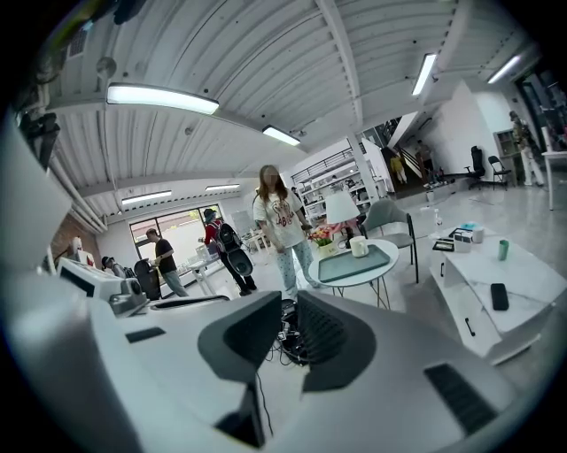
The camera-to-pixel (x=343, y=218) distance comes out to 0.73 metres.
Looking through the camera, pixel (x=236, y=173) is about 4.01 metres away.
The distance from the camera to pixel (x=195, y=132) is 1.77 metres.
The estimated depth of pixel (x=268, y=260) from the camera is 3.55 metres.
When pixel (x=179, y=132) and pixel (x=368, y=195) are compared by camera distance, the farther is pixel (x=368, y=195).
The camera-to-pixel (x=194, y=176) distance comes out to 2.95 metres.
